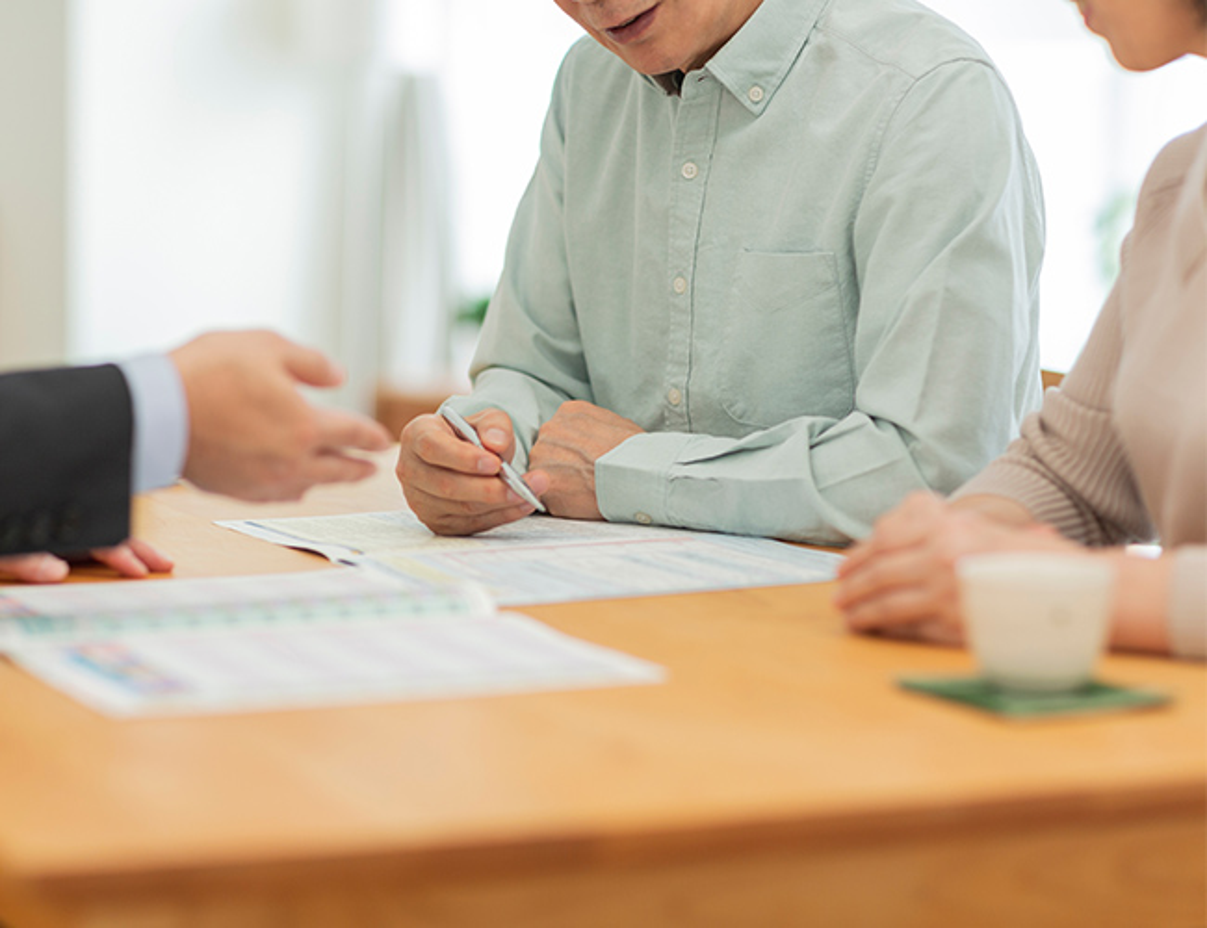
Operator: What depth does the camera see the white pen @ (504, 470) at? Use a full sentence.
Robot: In this image, the depth of the white pen @ (504, 470) is roughly 5.1 feet.
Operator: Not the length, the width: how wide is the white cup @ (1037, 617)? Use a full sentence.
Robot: To fit around the white cup @ (1037, 617), the fingers should spread 0.2 feet.
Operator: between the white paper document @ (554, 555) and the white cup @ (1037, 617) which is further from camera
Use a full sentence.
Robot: Seen from the camera, of the white paper document @ (554, 555) and the white cup @ (1037, 617) the further one is the white paper document.
